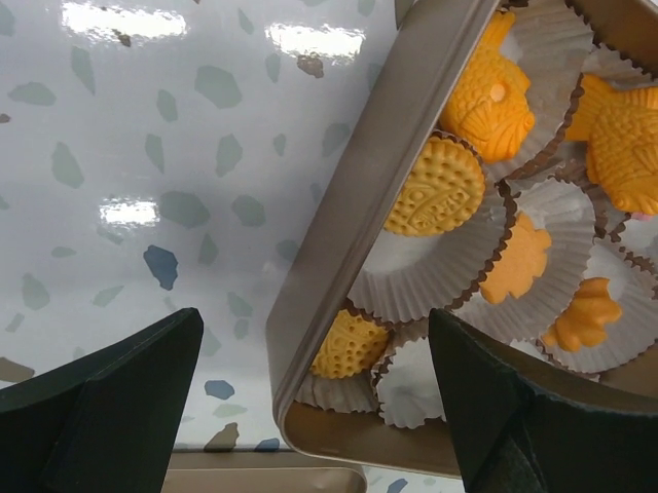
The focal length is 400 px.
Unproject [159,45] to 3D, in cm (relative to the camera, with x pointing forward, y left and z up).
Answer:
(13.9, 6.2, 7.2)

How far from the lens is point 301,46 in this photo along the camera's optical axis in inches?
5.87

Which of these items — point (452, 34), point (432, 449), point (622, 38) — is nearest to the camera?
point (452, 34)

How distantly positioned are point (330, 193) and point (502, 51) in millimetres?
87

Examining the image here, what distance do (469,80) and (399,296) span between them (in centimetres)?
9.4

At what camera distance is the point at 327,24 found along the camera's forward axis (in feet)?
0.485

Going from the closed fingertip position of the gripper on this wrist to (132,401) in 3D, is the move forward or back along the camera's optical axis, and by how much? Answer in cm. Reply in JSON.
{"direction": "back", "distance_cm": 5.2}

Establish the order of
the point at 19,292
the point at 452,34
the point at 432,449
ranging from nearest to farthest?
the point at 452,34, the point at 19,292, the point at 432,449

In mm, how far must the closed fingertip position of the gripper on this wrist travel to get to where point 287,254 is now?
43

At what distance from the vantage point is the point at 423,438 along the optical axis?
19.0 centimetres

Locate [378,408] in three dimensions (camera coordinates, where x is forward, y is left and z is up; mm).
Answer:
(191, -21, -76)

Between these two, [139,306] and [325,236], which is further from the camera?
[139,306]

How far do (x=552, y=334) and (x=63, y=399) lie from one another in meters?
0.203

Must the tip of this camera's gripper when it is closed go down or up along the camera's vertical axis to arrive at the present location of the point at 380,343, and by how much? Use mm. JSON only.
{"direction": "down", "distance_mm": 21}

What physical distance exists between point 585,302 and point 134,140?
0.208m

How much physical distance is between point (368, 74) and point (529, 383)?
0.127m

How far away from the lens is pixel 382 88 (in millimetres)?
149

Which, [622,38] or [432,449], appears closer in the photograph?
[622,38]

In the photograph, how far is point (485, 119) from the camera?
15.0 cm

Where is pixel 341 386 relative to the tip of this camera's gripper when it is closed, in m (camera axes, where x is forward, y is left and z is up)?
(0.049, -0.011, -0.043)

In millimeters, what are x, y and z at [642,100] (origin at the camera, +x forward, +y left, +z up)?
(149, -115, 56)

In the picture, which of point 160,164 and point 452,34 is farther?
point 160,164

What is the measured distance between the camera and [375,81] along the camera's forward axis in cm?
15.9

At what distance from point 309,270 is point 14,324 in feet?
0.422

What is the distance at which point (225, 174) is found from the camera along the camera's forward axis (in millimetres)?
162

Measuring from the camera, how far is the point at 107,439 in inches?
3.39

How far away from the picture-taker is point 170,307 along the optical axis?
180mm
